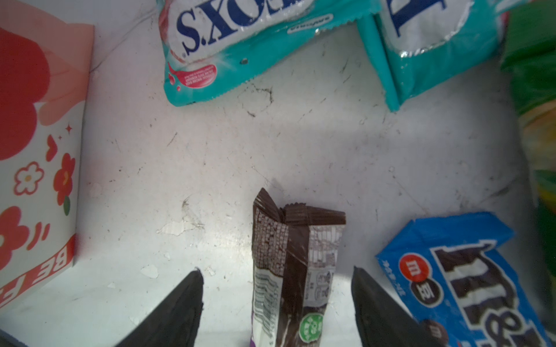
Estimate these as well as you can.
Input: What distance separates the surface at x=341, y=63 from the camera, in centimetres?
Output: 11.9
Input: What distance separates the dark brown bar seen at x=297, y=240 from the camera, in centimetres?
Output: 10.7
Input: What distance separates the surface at x=66, y=124 from the camera, in centimetres?
Output: 16.3
Input: What distance separates the surface at x=265, y=286 from the camera, in centimetres?
Output: 11.0
Input: What distance separates the surface at x=215, y=24 from the camera, in centimetres?
Output: 11.0
Input: What distance separates the surface at x=338, y=262 from the camera, in centimetres?
Output: 12.4
